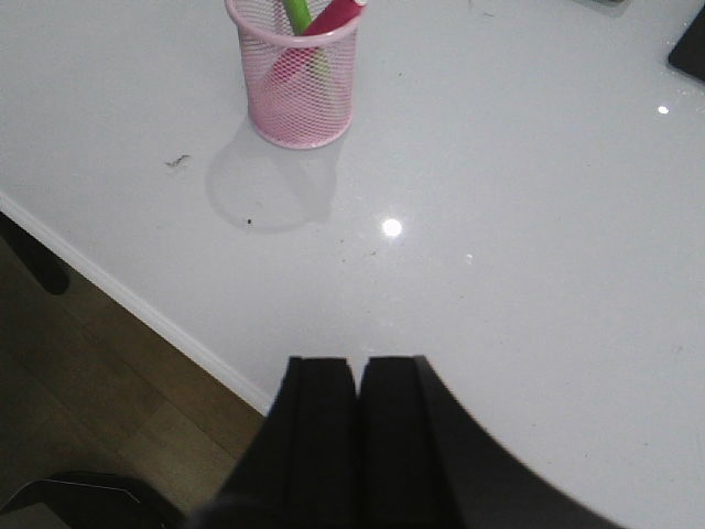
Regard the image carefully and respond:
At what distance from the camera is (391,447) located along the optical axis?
86mm

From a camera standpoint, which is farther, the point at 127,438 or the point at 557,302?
the point at 127,438

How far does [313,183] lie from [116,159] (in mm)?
143

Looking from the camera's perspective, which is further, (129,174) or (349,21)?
(129,174)

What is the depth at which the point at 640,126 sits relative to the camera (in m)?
0.438

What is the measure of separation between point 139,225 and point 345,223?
0.457 feet

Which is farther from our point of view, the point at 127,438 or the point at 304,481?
the point at 127,438

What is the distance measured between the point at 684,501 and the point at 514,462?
29.1 centimetres

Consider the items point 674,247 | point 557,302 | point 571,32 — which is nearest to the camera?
point 557,302

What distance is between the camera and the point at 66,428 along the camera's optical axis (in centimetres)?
101.8

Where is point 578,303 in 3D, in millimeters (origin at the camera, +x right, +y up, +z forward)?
(149, -34, 355)

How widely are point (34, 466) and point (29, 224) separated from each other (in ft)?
2.681

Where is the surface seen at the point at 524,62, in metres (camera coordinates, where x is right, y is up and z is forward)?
(0.151, 0.163, 0.469)

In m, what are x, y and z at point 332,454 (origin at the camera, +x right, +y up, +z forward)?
(-0.003, -0.031, 0.082)

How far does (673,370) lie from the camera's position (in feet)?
1.098

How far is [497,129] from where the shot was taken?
1.406ft

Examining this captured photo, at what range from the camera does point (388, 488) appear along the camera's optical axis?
78 millimetres

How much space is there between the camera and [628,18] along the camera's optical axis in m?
0.506

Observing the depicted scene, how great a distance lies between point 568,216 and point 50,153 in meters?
0.375

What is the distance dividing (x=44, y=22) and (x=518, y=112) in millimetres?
404

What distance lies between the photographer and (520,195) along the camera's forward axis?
1.302 ft

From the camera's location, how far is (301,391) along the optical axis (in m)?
0.099

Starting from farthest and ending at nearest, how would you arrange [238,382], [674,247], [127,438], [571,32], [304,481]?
[127,438], [571,32], [674,247], [238,382], [304,481]
